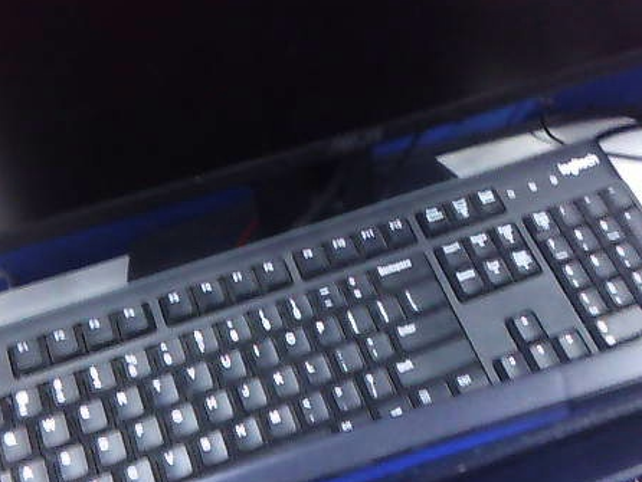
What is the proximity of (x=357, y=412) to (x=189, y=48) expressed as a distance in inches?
8.01

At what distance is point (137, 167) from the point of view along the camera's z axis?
0.979ft

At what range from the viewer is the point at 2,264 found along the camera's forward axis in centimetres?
46.9

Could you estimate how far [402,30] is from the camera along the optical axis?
305mm

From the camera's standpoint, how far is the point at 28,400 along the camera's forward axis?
33.9 cm

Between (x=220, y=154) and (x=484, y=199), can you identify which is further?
(x=484, y=199)

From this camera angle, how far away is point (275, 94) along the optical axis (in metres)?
0.301

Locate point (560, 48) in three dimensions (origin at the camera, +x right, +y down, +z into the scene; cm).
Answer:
(12.5, -10.1, 35.2)

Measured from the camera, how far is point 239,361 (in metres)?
0.357

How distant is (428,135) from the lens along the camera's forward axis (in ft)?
1.843

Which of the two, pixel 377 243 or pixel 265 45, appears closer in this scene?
pixel 265 45

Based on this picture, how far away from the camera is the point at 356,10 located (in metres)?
0.288

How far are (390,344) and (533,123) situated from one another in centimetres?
30.3

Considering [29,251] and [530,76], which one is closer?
[530,76]

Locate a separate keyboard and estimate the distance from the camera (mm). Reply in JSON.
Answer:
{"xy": [311, 358], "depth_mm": 362}

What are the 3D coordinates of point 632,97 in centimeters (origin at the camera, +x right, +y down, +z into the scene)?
(29.5, -13.6, 63.5)

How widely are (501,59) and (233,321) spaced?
0.654ft

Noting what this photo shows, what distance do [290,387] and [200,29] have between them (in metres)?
0.189
